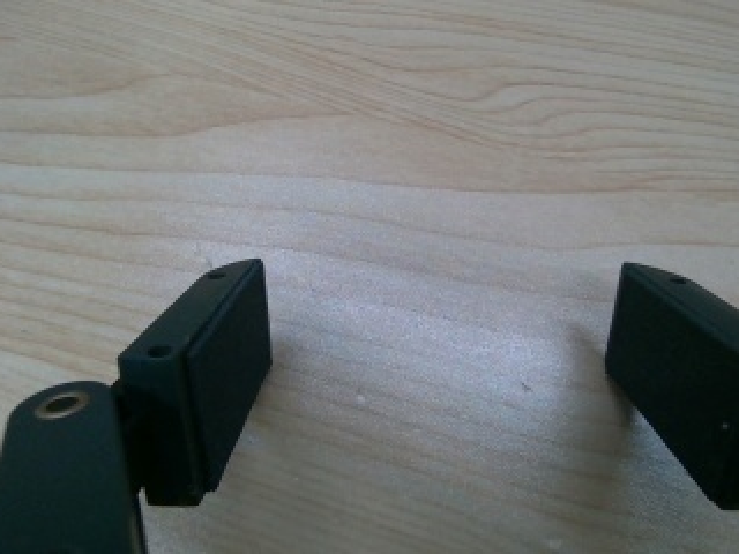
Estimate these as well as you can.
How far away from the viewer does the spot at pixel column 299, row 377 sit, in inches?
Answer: 4.0 in
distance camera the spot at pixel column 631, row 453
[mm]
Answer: 91 mm
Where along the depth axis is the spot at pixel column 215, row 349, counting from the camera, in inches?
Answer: 2.7 in
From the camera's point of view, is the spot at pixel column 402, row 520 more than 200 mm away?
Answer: no
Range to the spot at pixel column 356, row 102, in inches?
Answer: 5.4 in
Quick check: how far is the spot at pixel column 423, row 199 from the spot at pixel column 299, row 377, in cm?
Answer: 5.1 cm
